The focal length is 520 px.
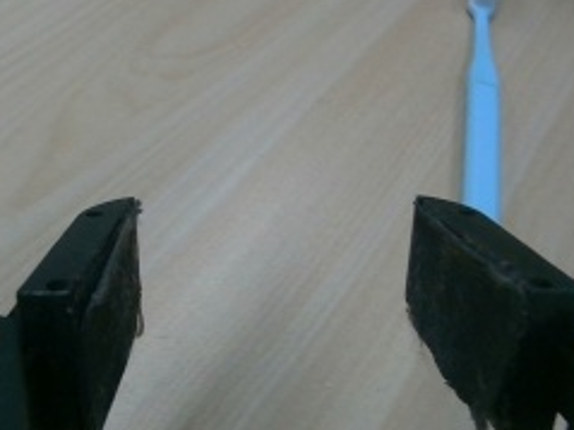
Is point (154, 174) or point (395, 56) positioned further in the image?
point (395, 56)

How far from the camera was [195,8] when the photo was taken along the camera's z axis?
0.767 feet

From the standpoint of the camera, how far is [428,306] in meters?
0.097

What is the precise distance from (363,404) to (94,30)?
0.602ft

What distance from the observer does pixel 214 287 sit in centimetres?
15.9

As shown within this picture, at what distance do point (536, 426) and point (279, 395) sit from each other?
3.09 inches

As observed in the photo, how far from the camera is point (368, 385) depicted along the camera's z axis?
14.9 cm

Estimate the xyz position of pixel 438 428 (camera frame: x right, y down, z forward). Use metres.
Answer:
(0.040, 0.057, 0.145)

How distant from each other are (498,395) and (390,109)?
0.498 feet

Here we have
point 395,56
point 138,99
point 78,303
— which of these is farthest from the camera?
point 395,56

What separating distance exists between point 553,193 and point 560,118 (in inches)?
1.65

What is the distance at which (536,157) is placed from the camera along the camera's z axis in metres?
0.209

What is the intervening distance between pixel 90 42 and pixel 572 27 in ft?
0.741

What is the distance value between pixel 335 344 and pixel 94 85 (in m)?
0.135

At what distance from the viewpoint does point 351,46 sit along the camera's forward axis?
0.757 feet

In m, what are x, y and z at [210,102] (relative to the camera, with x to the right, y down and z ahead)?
(-0.031, -0.044, 0.201)

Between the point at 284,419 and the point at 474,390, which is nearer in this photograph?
the point at 474,390

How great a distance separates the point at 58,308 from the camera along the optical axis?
0.065 meters

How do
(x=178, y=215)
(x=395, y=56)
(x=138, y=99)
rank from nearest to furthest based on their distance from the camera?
(x=178, y=215) → (x=138, y=99) → (x=395, y=56)

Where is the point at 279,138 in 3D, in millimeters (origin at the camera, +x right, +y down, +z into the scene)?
(-3, -29, 196)

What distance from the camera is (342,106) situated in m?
0.209

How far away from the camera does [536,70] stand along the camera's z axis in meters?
0.238

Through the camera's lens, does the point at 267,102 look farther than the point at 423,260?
Yes
